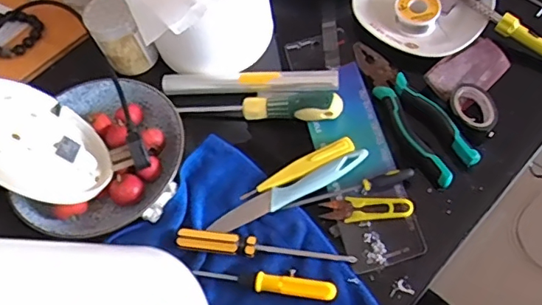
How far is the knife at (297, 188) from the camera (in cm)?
55.5
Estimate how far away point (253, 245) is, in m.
0.513
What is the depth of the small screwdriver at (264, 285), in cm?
51.2
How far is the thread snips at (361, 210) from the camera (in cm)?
54.8
